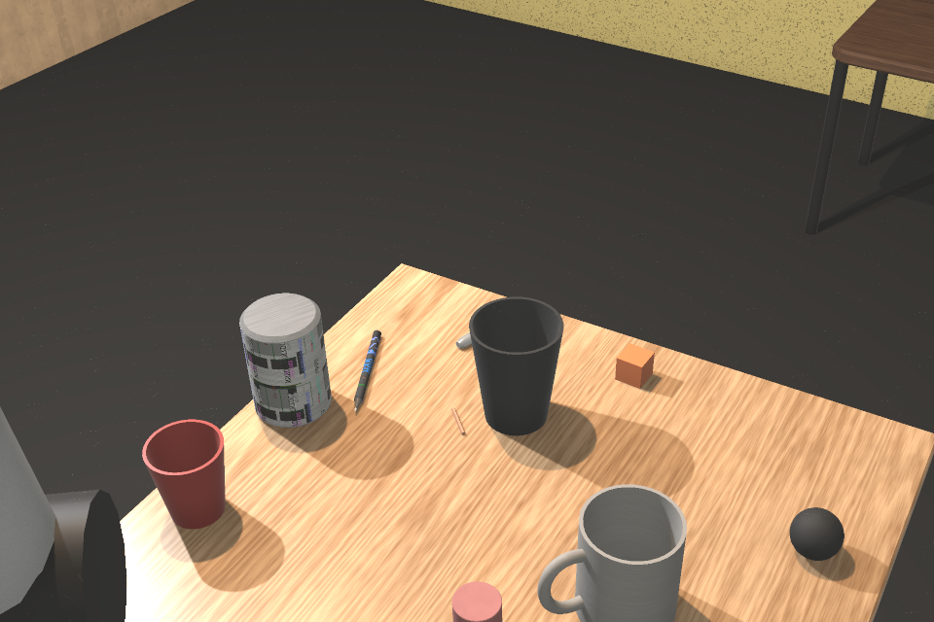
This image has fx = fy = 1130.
Input: How far off is the cup located at <193, 488> from whoever took this picture?
A. 937mm
B. 523mm
C. 3006mm
D. 1678mm
Output: A
Input: How far off is the can located at <286, 360> from whoever took this picture?
A. 710mm
B. 1467mm
C. 1021mm
D. 494mm
Output: C
Input: How far off is the spot at pixel <157, 343> from whoever took this picture?
A. 3746mm
B. 1505mm
C. 2374mm
D. 954mm
Output: C
Input: How far off is the mug located at <627, 536> from whoever took this picture?
A. 905mm
B. 1299mm
C. 631mm
Output: A
Input: How far off is the spot at pixel <818, 193> from whoever took this picture?
A. 2577mm
B. 7295mm
C. 4335mm
Output: A
Input: How far off is the spot at pixel <663, 380> from whoever took this picture?
A. 116mm
B. 525mm
C. 247mm
D. 1116mm
Output: D
Input: Could you estimate how far the spot at pixel <317, 364> is from the camera?
A. 554mm
B. 293mm
C. 1047mm
Output: C
